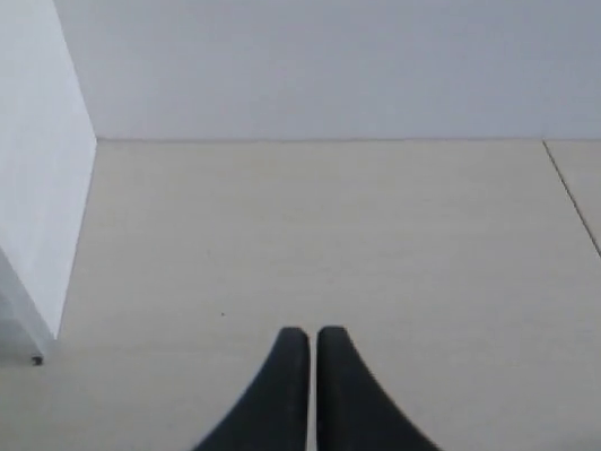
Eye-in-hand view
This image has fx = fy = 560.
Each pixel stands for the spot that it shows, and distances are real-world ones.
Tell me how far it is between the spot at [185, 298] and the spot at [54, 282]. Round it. 11 centimeters
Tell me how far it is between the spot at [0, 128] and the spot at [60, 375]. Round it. 20 centimeters
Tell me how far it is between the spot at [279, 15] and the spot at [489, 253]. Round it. 30 centimeters
